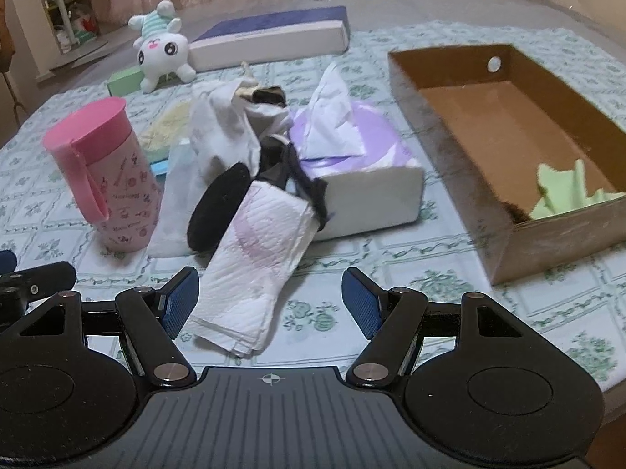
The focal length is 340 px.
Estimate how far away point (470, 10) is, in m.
0.806
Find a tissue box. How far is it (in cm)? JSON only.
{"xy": [376, 190], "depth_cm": 24.9}
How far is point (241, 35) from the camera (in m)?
0.675
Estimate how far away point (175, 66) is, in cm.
65.4
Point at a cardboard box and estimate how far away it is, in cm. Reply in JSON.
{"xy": [485, 123], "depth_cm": 35.7}
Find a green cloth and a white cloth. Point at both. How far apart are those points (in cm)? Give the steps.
Green cloth: at (563, 190), depth ≈ 23.5 cm
White cloth: at (272, 229), depth ≈ 23.3 cm
Difference across the image ≈ 27.9 cm
Depth difference = 23.5 - 23.3 = 0.2 cm
Straight-line distance = √(difference across the image² + depth difference²) = √(27.9² + 0.2²) = 27.9 cm
